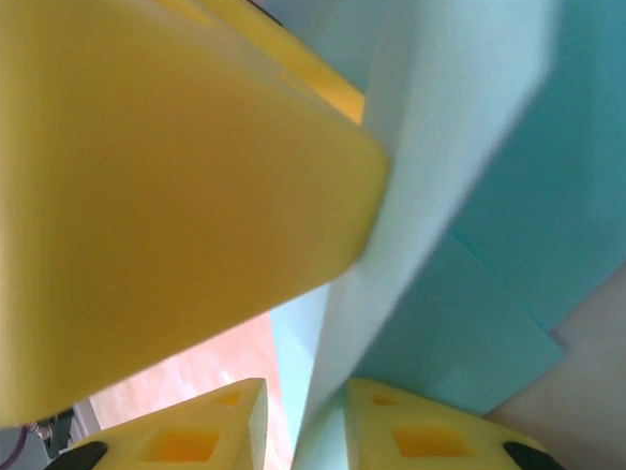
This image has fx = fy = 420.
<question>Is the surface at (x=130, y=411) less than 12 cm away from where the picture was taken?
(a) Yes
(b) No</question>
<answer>b</answer>
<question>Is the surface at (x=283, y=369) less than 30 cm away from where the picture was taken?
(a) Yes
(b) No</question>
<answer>a</answer>
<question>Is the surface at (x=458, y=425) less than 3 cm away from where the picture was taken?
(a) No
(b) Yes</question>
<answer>a</answer>
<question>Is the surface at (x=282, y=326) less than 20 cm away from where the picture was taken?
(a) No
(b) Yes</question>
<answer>b</answer>
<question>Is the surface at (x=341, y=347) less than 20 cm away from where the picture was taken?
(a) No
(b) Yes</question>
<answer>b</answer>
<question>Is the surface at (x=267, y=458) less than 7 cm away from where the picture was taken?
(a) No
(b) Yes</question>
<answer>a</answer>
